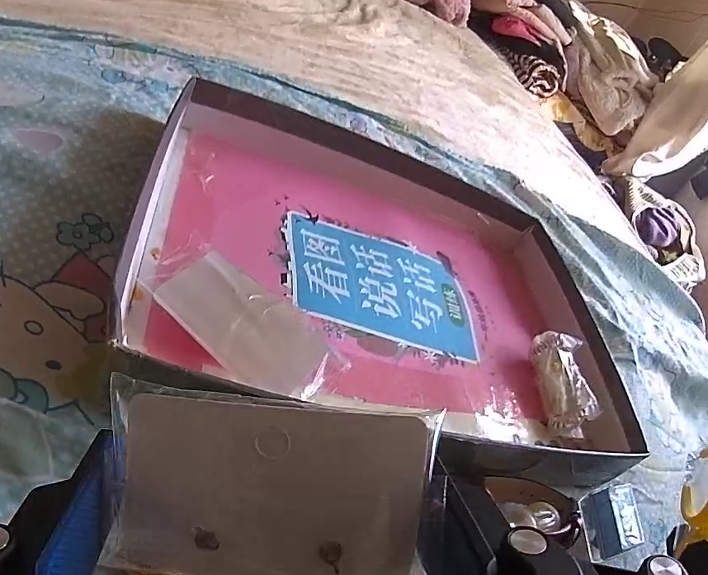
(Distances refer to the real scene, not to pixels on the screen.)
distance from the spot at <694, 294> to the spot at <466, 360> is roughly 161 centimeters
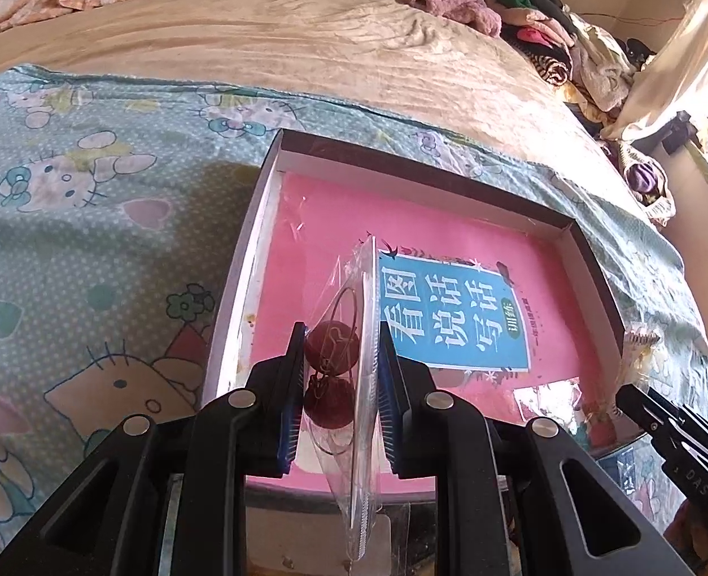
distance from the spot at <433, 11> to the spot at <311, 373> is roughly 134 centimeters
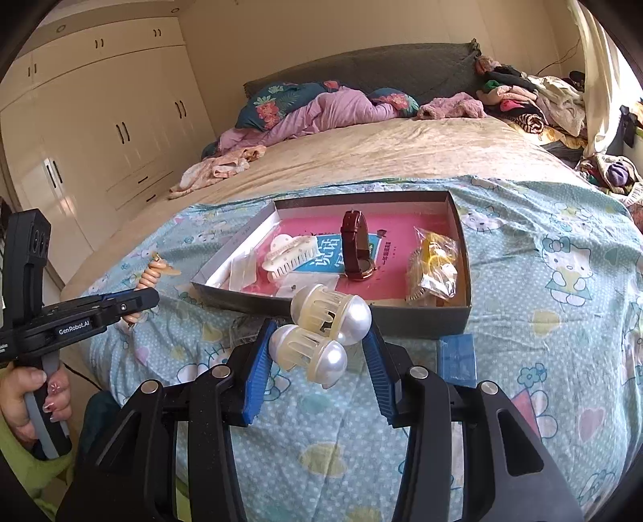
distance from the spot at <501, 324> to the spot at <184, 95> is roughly 315 centimeters
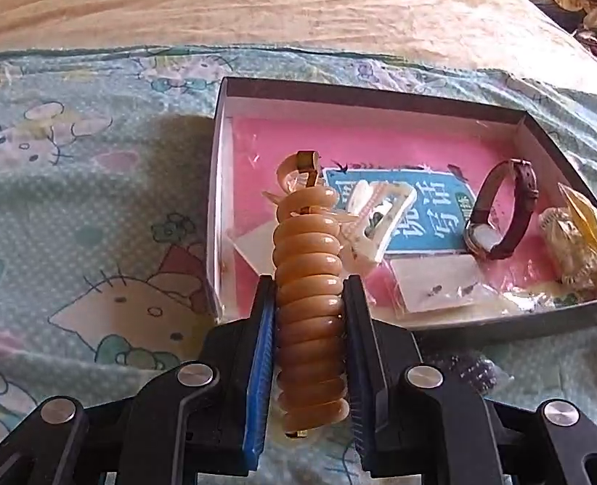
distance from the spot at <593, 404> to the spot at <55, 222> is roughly 37 centimeters
